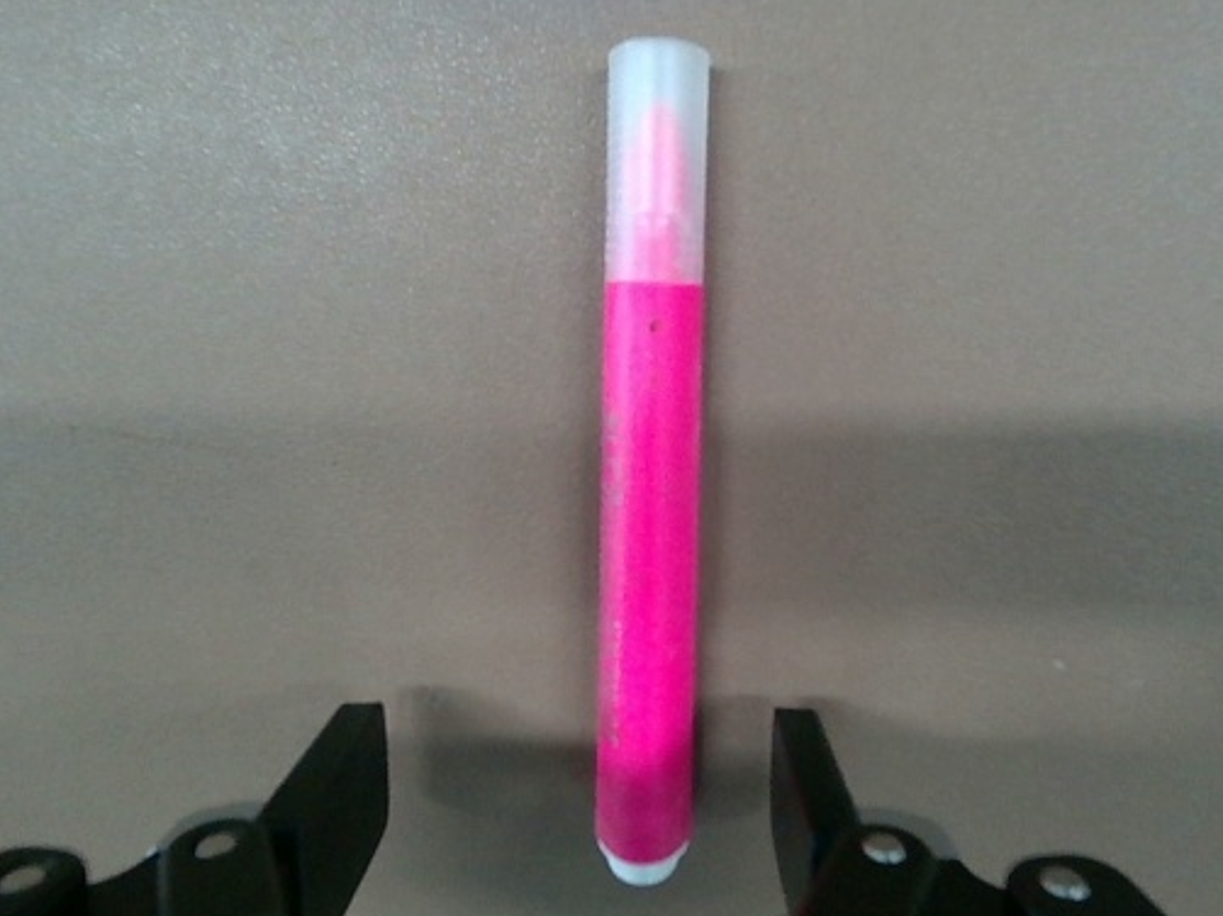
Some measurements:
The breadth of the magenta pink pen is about 1.5 centimeters.
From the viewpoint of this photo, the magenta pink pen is 14.2 centimeters away.
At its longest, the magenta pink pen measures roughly 13.1 centimeters.
